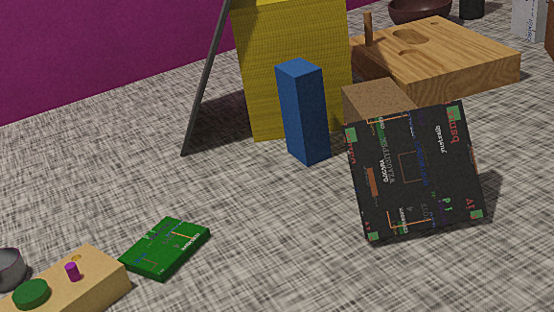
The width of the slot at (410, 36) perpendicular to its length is 2.6 cm.
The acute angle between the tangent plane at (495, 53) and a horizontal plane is 0 degrees.
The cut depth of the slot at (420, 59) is 0.5 cm.
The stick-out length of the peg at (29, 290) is 0.7 cm.
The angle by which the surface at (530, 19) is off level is 90 degrees.
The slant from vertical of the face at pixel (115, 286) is 0 degrees.
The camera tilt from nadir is 60 degrees.
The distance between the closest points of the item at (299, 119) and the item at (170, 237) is 12.1 cm.
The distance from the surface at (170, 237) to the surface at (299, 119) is 15.5 cm.
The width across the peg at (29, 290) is 2.5 cm.
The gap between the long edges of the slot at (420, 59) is 2.3 cm.
